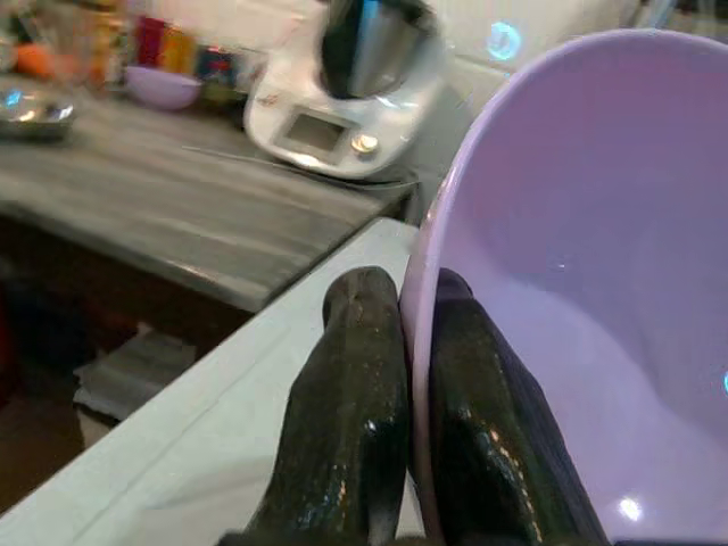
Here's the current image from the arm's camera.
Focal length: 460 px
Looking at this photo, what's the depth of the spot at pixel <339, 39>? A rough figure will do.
71 cm

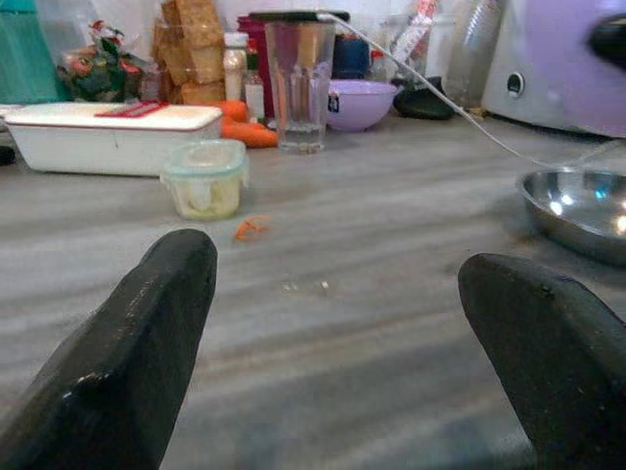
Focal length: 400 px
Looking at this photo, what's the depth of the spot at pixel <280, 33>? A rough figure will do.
43 cm

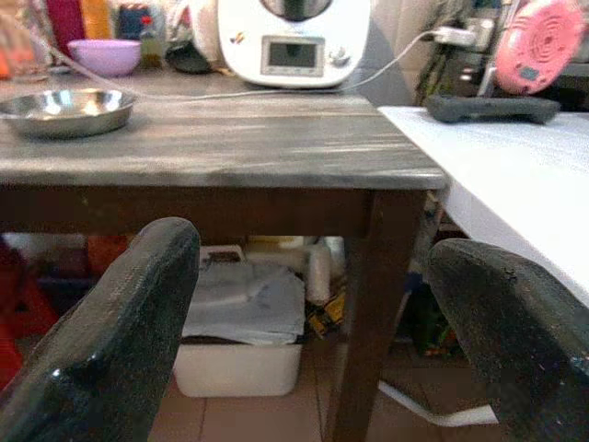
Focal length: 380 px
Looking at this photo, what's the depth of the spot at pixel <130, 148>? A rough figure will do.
41 cm

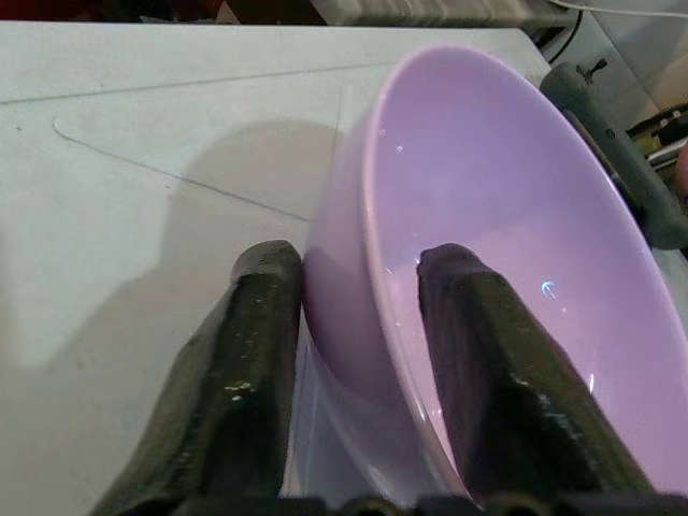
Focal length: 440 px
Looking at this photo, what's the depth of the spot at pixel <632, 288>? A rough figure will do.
17 cm

